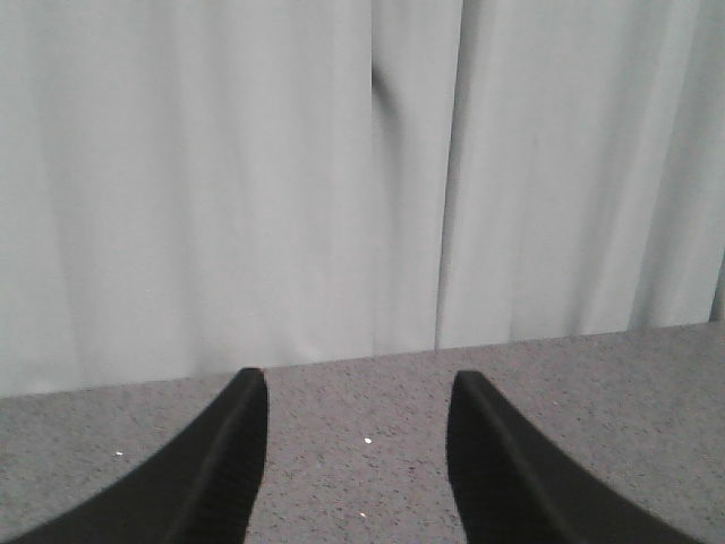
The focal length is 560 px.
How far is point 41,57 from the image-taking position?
393mm

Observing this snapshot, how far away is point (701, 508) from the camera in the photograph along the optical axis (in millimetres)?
441

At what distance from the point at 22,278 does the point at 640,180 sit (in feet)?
1.99

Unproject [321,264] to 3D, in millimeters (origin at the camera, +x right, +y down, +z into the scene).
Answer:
(-41, 15, 541)

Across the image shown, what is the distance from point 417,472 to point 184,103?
36.1 centimetres

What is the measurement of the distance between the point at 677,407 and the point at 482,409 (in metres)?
0.56

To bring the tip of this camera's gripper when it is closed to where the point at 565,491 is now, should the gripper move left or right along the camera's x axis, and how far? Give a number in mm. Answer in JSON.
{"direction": "right", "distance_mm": 27}

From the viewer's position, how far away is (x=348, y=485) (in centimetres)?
43.3

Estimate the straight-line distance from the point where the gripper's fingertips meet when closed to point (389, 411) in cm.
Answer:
41.8

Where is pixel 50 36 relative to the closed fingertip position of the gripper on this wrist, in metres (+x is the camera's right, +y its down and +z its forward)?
(-0.216, -0.180, 0.275)

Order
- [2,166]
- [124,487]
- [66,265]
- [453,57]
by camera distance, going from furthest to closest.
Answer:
[453,57]
[66,265]
[2,166]
[124,487]

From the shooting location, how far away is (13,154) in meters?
0.41

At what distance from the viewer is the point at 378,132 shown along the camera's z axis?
0.53 metres

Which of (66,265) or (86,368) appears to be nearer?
(66,265)

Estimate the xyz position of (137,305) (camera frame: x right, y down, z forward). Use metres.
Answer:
(-0.202, 0.050, 0.502)

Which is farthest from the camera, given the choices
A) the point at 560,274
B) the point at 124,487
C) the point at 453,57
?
the point at 560,274

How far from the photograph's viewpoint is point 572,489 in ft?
0.24

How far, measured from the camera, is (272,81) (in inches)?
18.63

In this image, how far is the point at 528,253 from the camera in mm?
644

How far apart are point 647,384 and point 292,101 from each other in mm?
461

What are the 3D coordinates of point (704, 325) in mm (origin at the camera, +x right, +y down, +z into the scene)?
(437, 98, 723)

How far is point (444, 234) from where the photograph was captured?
57.6 cm

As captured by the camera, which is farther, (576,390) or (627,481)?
(576,390)

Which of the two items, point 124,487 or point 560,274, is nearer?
point 124,487

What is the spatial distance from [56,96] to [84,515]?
1.368 feet

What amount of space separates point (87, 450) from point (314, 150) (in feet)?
1.01

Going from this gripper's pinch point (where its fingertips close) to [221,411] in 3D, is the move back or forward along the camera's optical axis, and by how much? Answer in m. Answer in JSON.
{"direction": "back", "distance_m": 0.026}
